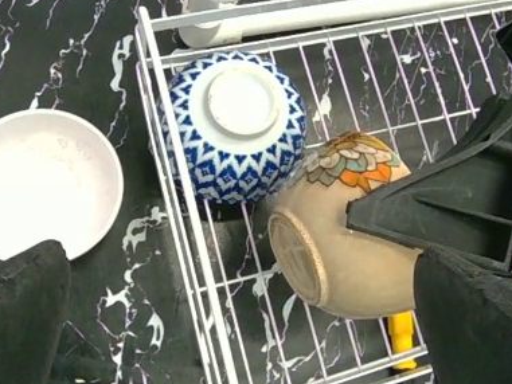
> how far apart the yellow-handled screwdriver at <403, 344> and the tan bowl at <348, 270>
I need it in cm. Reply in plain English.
Estimated: 18.4 cm.
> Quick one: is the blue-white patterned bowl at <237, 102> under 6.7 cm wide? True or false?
False.
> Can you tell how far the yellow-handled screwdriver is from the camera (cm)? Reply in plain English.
I'd estimate 45.9 cm.
